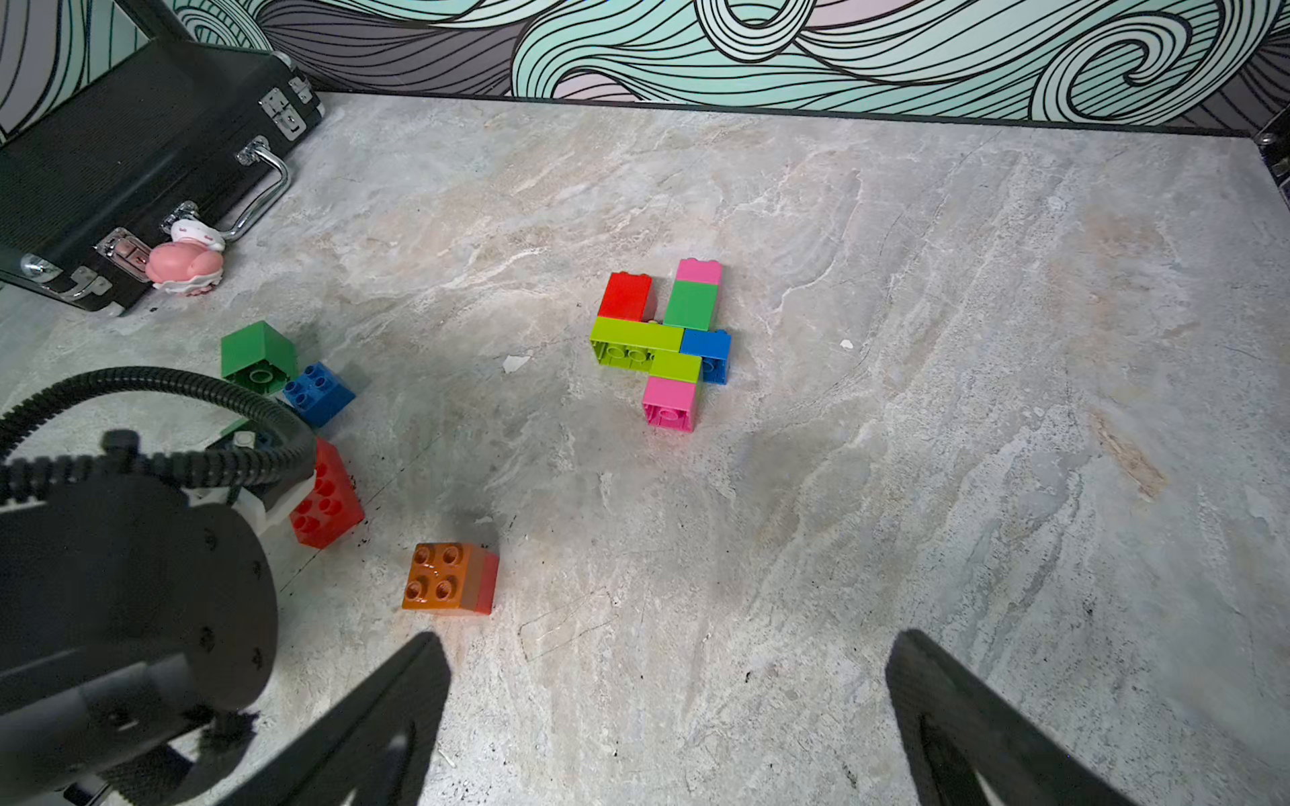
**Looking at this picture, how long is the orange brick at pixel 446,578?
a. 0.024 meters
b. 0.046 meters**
b

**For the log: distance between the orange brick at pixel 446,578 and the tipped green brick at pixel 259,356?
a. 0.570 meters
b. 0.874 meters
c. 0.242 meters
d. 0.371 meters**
c

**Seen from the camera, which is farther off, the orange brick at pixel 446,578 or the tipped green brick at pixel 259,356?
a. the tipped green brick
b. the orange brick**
a

